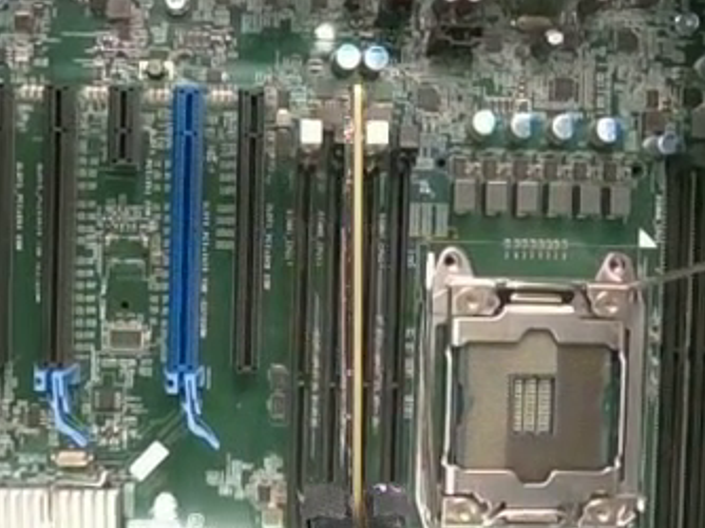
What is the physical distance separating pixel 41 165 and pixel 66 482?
10.3 centimetres

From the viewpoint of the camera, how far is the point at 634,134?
0.946 ft

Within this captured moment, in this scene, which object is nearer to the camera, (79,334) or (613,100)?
(79,334)

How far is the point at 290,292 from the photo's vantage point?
274 millimetres

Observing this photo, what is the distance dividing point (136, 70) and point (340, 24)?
6.9 centimetres

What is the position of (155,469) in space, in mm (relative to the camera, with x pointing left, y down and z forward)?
(65, 68, 270)

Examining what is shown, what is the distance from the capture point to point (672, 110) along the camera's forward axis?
0.290 meters

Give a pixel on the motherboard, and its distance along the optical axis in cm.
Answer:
(119, 311), 26.8 cm

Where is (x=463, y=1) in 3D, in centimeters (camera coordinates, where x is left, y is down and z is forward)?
(-3.5, -8.5, 27.0)

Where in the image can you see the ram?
(357,330)

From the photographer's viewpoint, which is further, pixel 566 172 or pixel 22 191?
pixel 566 172

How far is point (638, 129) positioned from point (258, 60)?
130mm

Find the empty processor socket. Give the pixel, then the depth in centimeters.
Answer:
(535, 404), 28.3 centimeters

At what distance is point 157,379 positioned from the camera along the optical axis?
0.270m

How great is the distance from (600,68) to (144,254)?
16.5 cm

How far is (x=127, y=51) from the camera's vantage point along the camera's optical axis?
0.872ft

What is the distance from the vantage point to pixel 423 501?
0.282m

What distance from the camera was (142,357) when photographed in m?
0.269

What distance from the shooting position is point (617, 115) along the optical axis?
287mm
